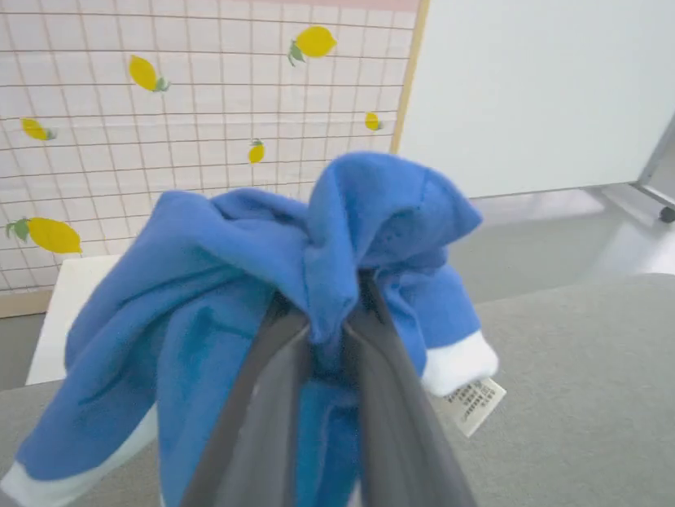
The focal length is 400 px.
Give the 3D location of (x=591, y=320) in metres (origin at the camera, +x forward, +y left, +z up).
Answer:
(0.489, -0.300, -0.079)

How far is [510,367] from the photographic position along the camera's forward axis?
41.4cm

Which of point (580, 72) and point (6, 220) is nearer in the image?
point (6, 220)

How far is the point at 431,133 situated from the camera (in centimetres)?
105.1

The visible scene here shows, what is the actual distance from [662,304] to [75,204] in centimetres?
91.7

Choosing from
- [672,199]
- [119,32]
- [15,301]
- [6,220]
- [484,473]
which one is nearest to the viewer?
[484,473]

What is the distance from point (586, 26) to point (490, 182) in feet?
1.51

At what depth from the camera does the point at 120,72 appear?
0.57 metres

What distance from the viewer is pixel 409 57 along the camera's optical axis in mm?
716

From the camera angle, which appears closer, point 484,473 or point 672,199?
point 484,473

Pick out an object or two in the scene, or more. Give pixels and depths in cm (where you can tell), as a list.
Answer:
- small white label (473, 403)
- lemon-patterned panel (36, 121): 56.9 cm
- white board (566, 72): 107.7 cm
- garment (280, 284)
- grey table (646, 415): 38.7 cm

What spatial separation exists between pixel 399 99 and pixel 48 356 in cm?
74.8

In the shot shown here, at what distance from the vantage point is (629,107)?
48.97 inches

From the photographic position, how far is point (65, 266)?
0.73m

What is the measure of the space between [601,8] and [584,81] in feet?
0.61

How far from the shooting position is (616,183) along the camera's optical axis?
1.56 metres

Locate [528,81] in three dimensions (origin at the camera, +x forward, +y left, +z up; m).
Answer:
(1.053, -0.500, 0.455)

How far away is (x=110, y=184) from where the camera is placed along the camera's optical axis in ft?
2.21
